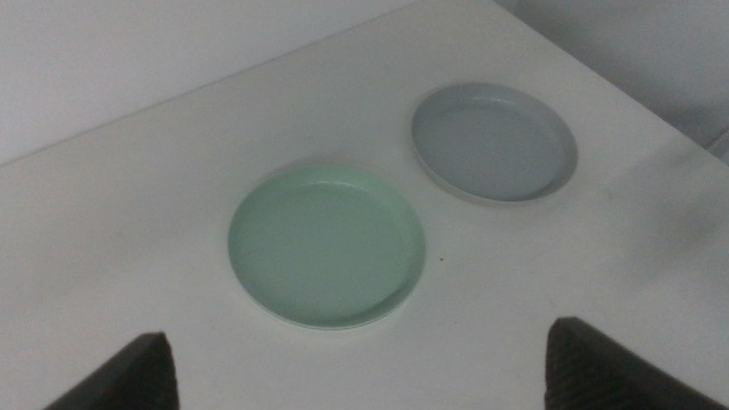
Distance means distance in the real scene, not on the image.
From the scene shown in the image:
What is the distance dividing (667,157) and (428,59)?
0.315 m

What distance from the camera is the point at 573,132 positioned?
74.0 centimetres

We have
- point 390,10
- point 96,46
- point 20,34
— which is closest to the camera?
point 20,34

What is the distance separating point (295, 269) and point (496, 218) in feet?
0.715

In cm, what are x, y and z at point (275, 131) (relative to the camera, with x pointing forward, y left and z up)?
(70.7, 10.4, 8.6)

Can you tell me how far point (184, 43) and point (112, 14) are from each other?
90 millimetres

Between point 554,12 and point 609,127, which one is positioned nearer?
point 609,127

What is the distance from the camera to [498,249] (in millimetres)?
613

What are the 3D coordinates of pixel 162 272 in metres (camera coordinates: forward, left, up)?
(0.562, 0.188, -0.063)

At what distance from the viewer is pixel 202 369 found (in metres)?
0.504

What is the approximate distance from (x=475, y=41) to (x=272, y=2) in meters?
0.303

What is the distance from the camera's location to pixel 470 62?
82.2cm

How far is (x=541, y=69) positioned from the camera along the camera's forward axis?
82.4 centimetres

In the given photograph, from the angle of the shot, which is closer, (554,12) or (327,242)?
(327,242)

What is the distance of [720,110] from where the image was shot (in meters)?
0.841

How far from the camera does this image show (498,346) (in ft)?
1.780

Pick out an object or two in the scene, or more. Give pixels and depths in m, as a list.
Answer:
- mint green bowl [327, 245]: 0.605 m
- grey bowl [494, 141]: 0.718 m

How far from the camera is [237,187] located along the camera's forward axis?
64.6 centimetres
